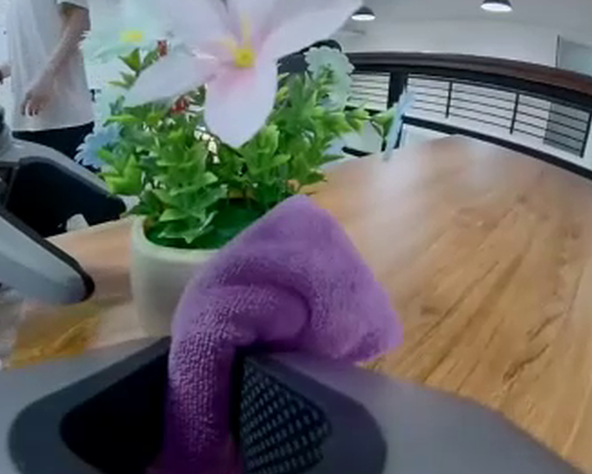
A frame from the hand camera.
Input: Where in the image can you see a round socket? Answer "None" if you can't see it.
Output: None
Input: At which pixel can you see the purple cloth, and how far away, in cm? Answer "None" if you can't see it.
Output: (260, 300), 7.6 cm
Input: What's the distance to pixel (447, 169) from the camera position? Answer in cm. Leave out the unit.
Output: 50.6
